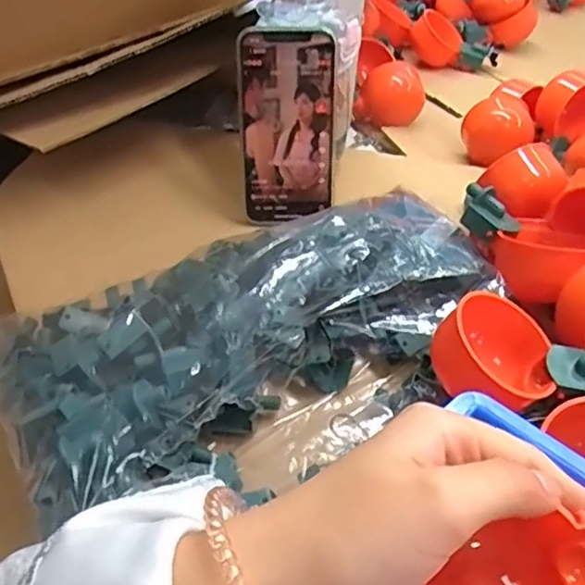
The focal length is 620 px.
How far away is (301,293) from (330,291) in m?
0.017

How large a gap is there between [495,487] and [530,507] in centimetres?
1.9

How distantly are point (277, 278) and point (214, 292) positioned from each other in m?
0.039

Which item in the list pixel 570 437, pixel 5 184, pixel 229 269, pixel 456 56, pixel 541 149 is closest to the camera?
pixel 570 437

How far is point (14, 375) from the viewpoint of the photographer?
35.1 centimetres

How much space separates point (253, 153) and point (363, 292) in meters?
0.188

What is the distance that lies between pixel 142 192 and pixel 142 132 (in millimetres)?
56

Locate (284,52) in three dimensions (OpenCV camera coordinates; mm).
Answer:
(-6, -177, 458)

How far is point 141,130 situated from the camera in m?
0.571

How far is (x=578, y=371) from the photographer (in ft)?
1.049

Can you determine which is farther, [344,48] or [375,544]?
[344,48]

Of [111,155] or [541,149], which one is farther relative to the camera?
[111,155]

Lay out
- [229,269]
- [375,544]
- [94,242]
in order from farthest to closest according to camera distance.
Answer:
[94,242]
[229,269]
[375,544]

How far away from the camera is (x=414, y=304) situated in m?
0.376

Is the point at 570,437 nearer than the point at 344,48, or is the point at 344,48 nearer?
the point at 570,437

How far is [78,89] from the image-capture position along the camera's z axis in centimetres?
49.0

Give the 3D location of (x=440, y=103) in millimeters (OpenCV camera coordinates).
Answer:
(167, -214, 701)

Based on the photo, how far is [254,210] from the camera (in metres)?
0.507

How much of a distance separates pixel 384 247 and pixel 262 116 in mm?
163

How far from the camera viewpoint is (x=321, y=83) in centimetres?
46.8

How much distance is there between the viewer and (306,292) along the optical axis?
363mm

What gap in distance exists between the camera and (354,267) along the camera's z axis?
0.377m

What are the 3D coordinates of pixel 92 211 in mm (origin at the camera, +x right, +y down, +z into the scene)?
(-185, -75, 575)
